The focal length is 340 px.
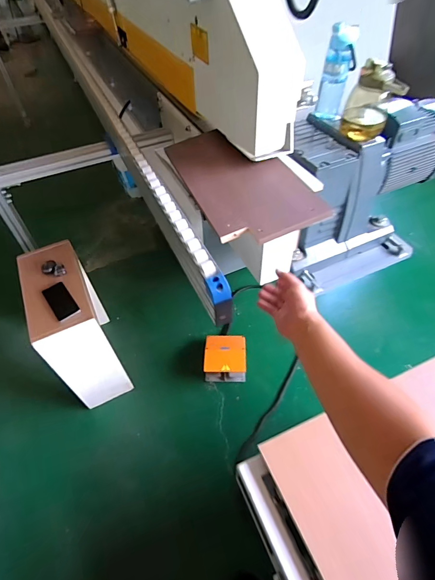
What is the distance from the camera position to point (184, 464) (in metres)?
1.266

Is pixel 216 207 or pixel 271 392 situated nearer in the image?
pixel 216 207

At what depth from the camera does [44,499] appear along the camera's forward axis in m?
1.229

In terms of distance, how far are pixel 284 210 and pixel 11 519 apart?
139.8 cm

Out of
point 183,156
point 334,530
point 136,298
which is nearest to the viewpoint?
point 334,530

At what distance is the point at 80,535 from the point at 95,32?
7.988ft

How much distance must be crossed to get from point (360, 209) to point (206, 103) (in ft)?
1.828

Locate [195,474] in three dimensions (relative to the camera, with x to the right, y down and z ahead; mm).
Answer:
(-79, 673, 1244)

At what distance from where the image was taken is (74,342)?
1.099 metres

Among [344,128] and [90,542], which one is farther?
[90,542]

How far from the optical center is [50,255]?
4.050 feet

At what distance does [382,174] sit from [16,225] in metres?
1.316

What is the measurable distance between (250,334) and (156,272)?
639 millimetres

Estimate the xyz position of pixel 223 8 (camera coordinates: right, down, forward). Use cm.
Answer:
(1.3, -60.7, 72.3)

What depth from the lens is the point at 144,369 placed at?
1541mm

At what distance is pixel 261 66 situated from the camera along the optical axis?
699 millimetres

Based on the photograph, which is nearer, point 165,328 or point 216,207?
point 216,207

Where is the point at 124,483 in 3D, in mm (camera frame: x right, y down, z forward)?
(-337, 694, 1228)

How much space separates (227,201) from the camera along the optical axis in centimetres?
80.8

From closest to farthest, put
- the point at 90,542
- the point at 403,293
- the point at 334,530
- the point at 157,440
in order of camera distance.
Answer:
the point at 334,530 → the point at 90,542 → the point at 157,440 → the point at 403,293

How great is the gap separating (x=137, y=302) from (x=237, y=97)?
1.178 metres

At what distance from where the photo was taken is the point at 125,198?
213.6 cm

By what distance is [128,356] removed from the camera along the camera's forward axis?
1.577 m
